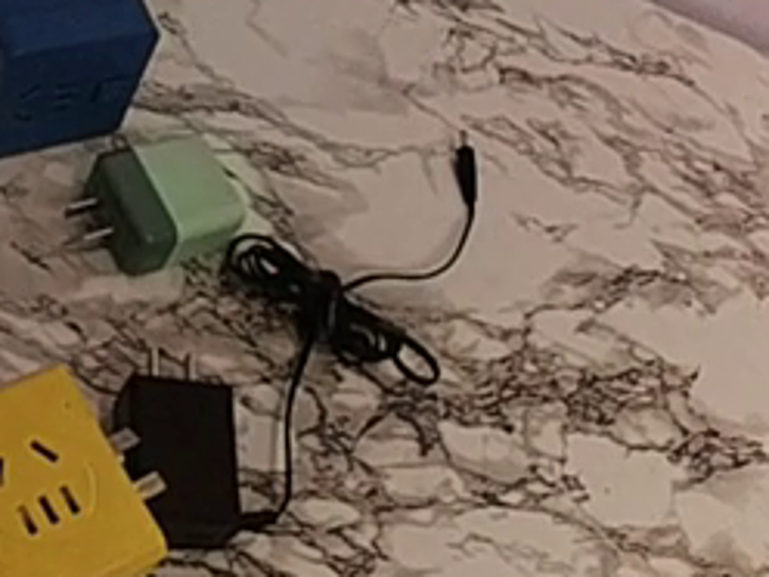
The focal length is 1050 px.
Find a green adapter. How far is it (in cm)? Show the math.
Location: (165, 206)
Edge pixels: (90, 224), (231, 177)
Span in pixels = √((231 - 90)² + (224 - 177)²) = 149 px
Physical span ≈ 5.4 cm
Distance = focal length · physical span / span in pixels = 1050 · 5.4 / 149 = 38.1 cm
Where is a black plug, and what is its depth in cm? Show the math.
Location: (172, 420)
Edge pixels: (166, 377), (198, 548)
Span in pixels = √((198 - 166)² + (548 - 377)²) = 174 px
Physical span ≈ 5.4 cm
Distance = focal length · physical span / span in pixels = 1050 · 5.4 / 174 = 32.6 cm
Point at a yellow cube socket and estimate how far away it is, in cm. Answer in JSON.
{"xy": [4, 513], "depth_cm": 23.6}
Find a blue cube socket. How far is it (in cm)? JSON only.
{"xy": [48, 32], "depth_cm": 32.0}
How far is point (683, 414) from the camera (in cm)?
46.9
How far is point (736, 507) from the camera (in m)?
0.455
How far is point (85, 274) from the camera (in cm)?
34.9
